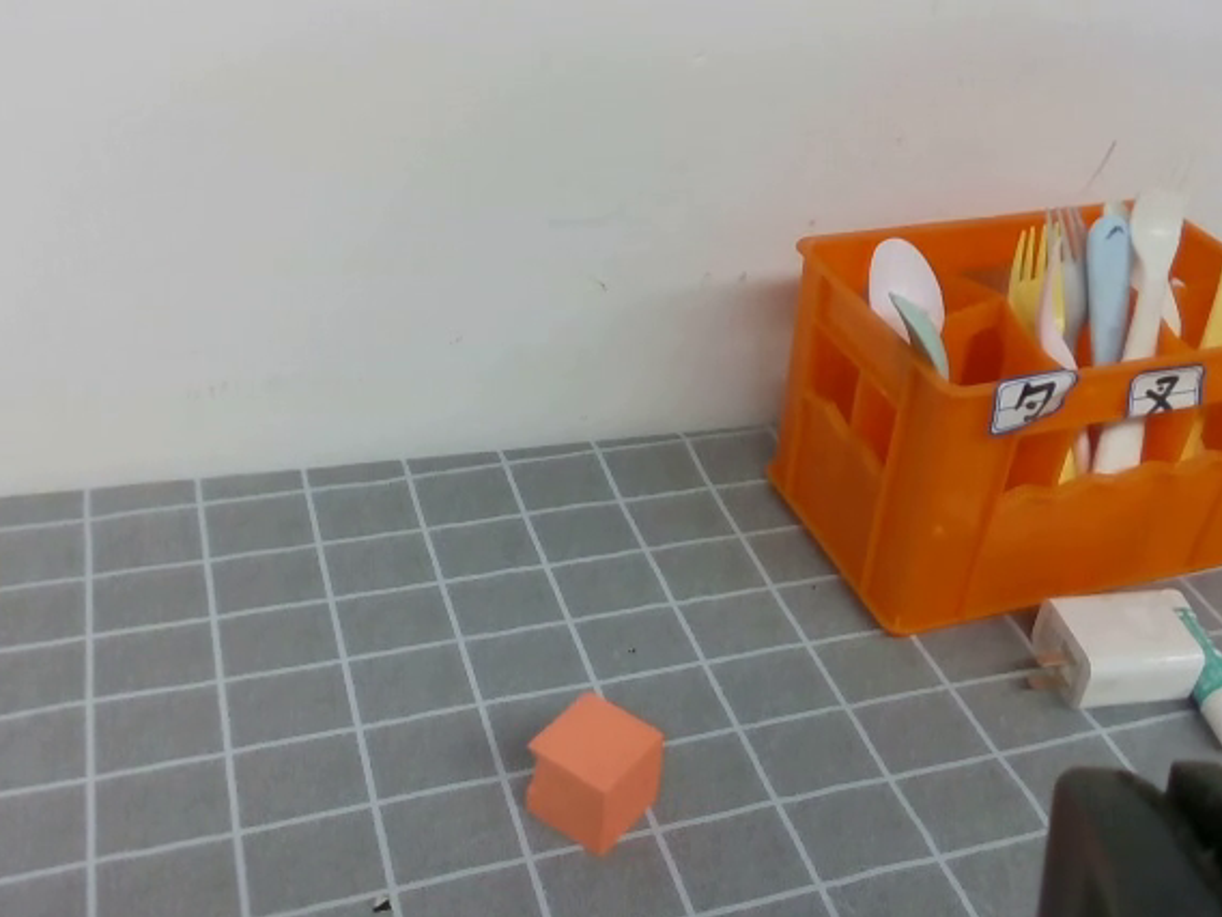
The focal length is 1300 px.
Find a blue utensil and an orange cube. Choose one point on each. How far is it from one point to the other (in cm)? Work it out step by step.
Blue utensil: pixel (1109, 242), depth ≈ 57.2 cm
Orange cube: pixel (597, 780), depth ≈ 46.6 cm
Gap in the image plane ≈ 30.8 cm
Depth gap = 57.2 - 46.6 = 10.6 cm
Distance = √(gap in the image plane² + depth gap²) = √(30.8² + 10.6²) = 32.6 cm
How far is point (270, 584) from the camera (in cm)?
59.1
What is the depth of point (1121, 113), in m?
0.672
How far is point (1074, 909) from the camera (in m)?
0.104
